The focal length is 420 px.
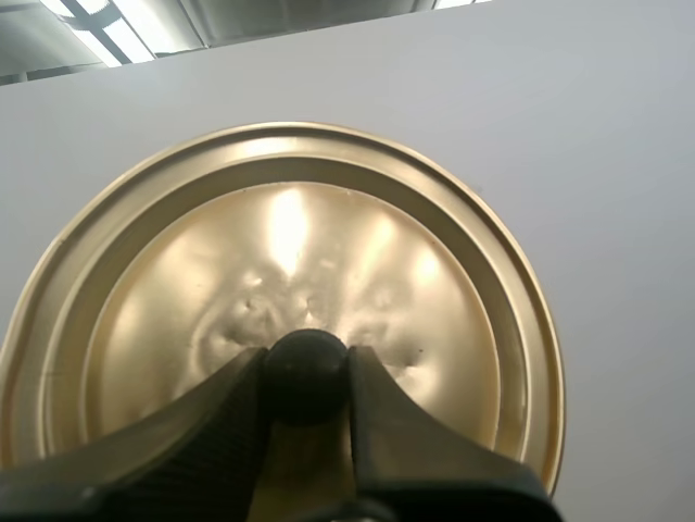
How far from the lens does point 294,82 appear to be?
39.6cm

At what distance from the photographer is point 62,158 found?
0.373 metres

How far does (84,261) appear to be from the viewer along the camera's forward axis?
0.141m

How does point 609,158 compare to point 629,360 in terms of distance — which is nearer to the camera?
point 629,360

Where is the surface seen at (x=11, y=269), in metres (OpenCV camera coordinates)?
(-0.282, 0.008, 0.343)

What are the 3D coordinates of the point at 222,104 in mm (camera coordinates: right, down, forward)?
(-123, -143, 389)

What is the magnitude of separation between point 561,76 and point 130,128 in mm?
402

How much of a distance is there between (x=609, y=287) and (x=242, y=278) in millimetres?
301

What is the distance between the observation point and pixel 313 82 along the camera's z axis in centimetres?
39.6

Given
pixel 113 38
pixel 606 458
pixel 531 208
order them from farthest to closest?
1. pixel 113 38
2. pixel 531 208
3. pixel 606 458

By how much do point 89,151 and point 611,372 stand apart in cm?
46.9

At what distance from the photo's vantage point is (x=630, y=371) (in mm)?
310

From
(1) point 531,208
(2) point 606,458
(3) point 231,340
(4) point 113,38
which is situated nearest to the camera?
(3) point 231,340

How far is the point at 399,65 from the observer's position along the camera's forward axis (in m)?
0.398

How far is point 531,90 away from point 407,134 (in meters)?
0.125

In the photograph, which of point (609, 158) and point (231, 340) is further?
point (609, 158)

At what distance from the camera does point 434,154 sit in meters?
0.372

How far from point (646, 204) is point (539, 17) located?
0.686ft

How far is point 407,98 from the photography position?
0.389m

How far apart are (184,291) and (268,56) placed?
0.329 metres

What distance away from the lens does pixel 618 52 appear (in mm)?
398

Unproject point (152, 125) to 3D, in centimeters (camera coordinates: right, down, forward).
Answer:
(-18.5, -12.3, 38.4)

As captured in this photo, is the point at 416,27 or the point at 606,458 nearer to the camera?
the point at 606,458
